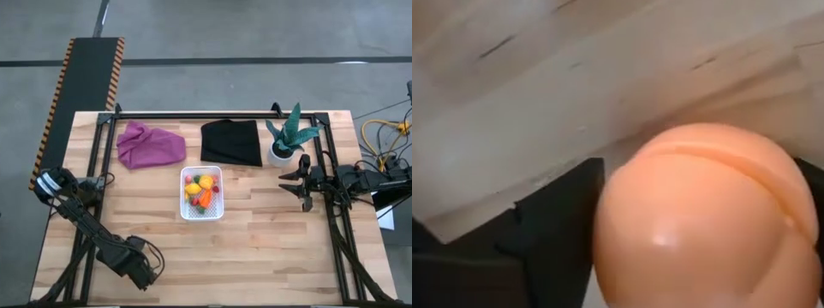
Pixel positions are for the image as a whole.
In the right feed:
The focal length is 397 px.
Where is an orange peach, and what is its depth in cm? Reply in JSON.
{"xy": [705, 225], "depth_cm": 7.4}
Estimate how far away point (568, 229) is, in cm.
7.5
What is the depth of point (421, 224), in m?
0.16
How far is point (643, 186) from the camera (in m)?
0.08
